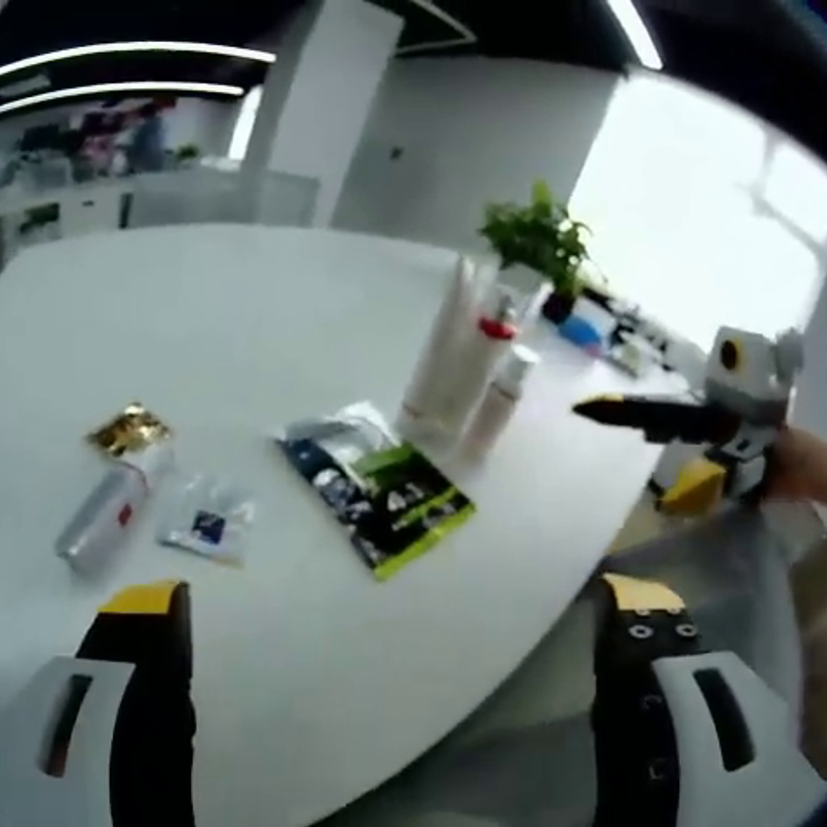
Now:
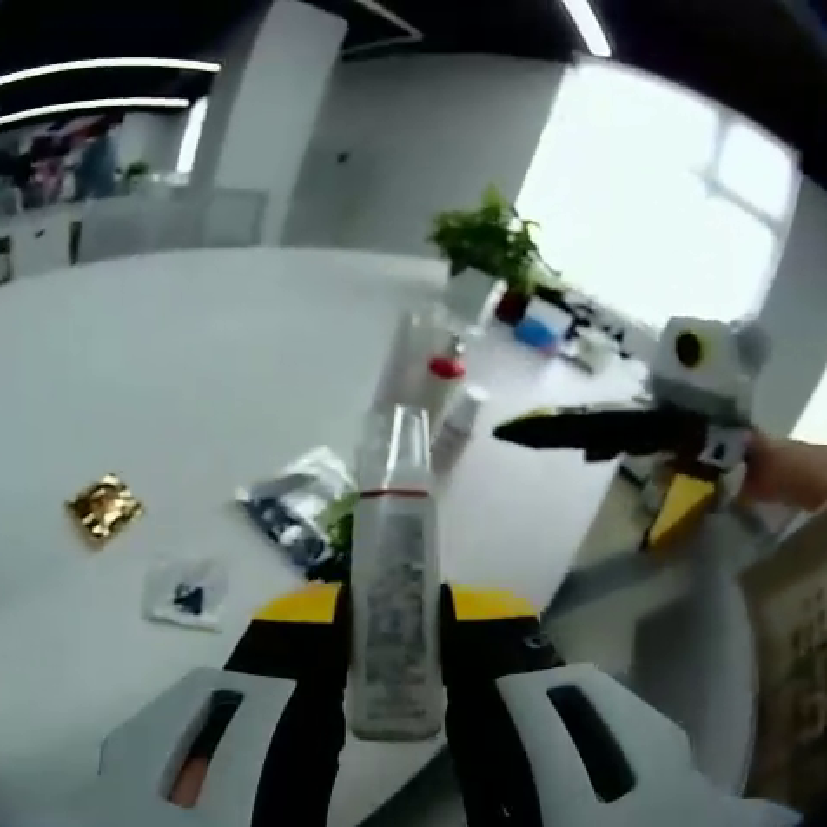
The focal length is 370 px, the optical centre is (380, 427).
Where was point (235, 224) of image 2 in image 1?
[286, 209]
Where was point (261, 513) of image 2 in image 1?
[297, 453]
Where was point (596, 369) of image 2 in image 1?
[639, 375]
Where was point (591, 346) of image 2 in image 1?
[635, 353]
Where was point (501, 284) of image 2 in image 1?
[548, 284]
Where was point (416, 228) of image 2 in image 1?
[466, 223]
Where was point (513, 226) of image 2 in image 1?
[563, 226]
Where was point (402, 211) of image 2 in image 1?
[452, 209]
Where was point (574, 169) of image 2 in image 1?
[624, 178]
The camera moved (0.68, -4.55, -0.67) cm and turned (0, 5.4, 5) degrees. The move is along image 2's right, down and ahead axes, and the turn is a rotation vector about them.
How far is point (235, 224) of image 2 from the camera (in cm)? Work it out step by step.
Same point in image 1: (286, 209)
Lens distortion: too large to triangulate
Depth by eye ≈ 163.5 cm
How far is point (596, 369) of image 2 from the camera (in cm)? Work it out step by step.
Same point in image 1: (639, 375)
Lens distortion: too large to triangulate
Depth by eye ≈ 99.2 cm
